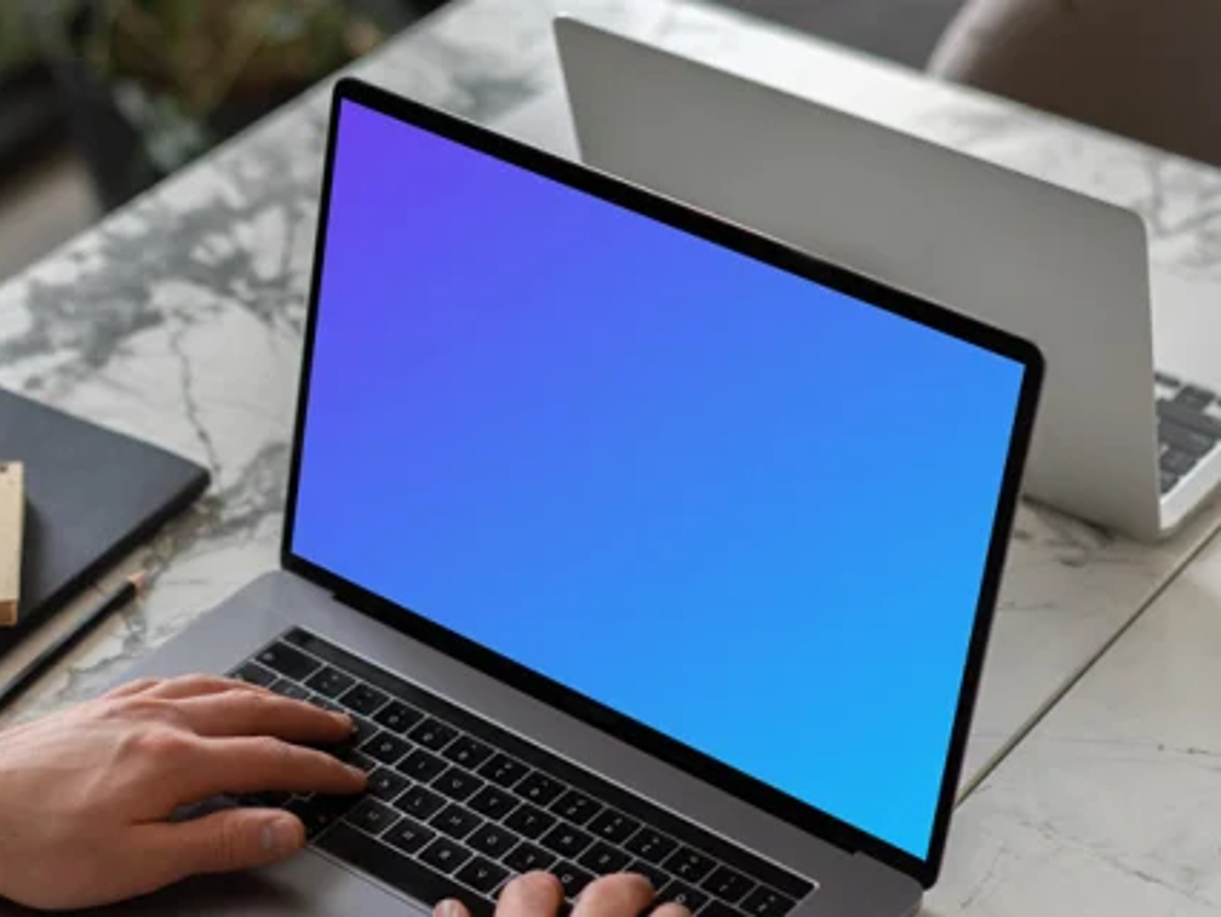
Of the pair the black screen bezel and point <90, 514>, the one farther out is point <90, 514>.
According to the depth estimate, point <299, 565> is 1.65 m from the camera.
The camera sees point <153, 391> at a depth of 1.80 m.
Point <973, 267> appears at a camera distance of 1.62 m.
